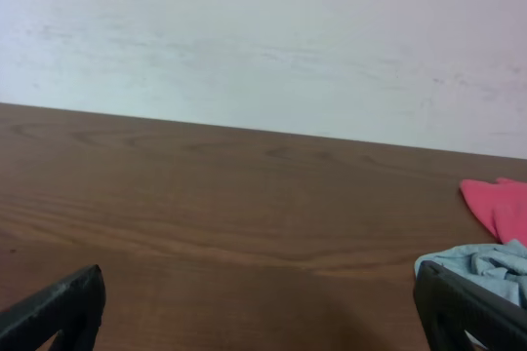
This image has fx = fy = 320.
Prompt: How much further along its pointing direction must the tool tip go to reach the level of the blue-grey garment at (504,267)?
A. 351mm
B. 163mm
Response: B. 163mm

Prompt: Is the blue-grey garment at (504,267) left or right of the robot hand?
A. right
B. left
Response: A. right

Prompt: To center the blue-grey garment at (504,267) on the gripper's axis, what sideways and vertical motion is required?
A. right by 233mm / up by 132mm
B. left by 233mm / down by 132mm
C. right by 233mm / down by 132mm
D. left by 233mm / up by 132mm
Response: C. right by 233mm / down by 132mm

